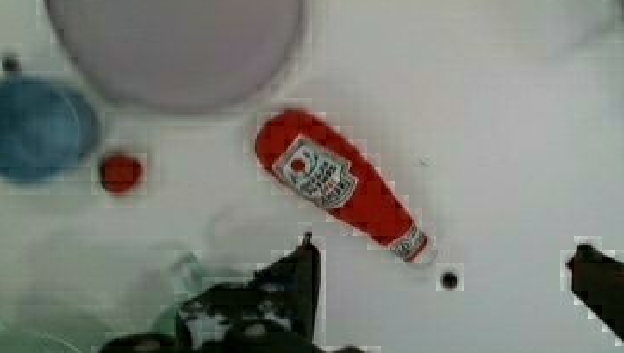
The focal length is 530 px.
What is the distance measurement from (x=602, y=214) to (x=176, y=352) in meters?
0.523

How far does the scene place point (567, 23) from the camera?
0.520 meters

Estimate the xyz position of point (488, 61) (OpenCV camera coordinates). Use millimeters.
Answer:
(179, -117, 529)

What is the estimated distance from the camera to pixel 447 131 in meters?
0.533

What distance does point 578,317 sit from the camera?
51.1cm

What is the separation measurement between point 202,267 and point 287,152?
0.144 metres

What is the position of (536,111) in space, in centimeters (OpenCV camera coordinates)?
(22.8, -6.6, 52.8)

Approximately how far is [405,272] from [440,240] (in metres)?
0.047

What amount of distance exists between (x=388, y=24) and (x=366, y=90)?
0.071m

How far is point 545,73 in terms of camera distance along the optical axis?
1.721 ft

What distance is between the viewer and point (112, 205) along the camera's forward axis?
0.532 m

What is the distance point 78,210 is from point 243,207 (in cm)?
16.3

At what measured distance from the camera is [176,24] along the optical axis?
0.472 m

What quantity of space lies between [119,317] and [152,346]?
1.524 ft

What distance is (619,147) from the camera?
0.520m

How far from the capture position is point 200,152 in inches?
20.58

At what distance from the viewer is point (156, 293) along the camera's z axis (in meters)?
0.525

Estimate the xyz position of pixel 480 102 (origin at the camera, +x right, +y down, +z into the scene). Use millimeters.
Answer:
(171, -75, 531)
